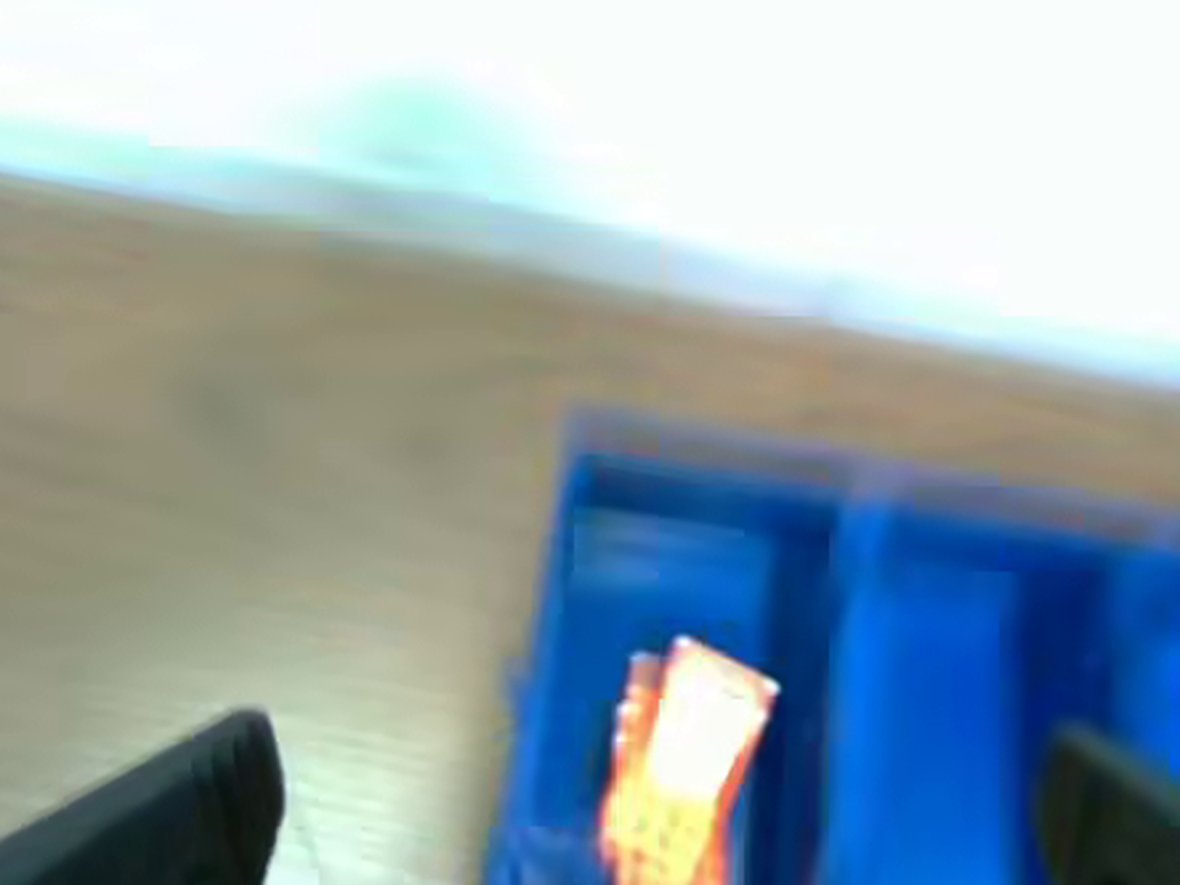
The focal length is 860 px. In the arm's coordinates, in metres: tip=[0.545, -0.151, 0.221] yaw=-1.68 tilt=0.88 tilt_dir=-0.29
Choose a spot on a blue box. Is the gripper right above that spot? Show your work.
Blue box: pixel (968, 612)
Going straight down, the gripper lands at: (535, 798)
Gap right in the image: about 0.169 m
Gap up in the image: about 0.077 m
Image right, in the arm's axes = (cos(yaw), sin(yaw)) = (cos(-1.68), sin(-1.68)) = (-0.109, -0.994)
Image up, in the arm's axes = (-sin(yaw), cos(yaw)) = (0.994, -0.109)
Move = gap right * image right + gap up * image up = 0.169 * (-0.109, -0.994) + 0.077 * (0.994, -0.109) = (0.058, -0.176) m
Target = tip + move = (0.545, -0.151) + (0.058, -0.176) = (0.603, -0.327) m
Length of the move = sqrt(0.058^2 + (-0.176)^2) = 0.185 m
Lined up (within 0.02 m)? 0.185 >= 0.02, so no
